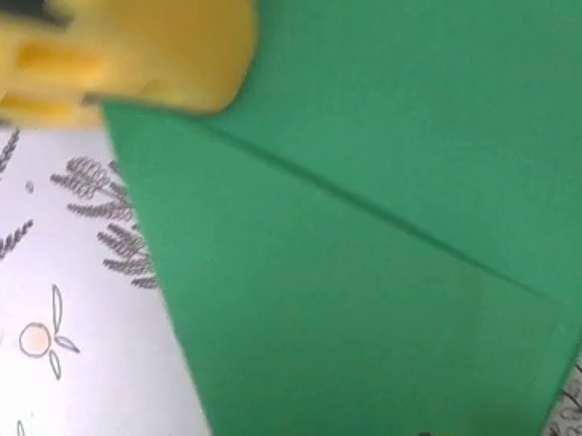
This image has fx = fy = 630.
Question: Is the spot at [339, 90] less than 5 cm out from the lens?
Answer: no

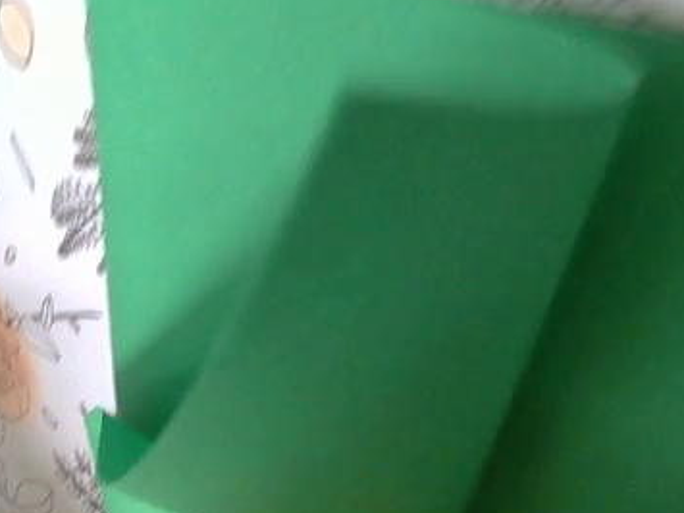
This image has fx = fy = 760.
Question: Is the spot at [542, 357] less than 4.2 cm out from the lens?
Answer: no

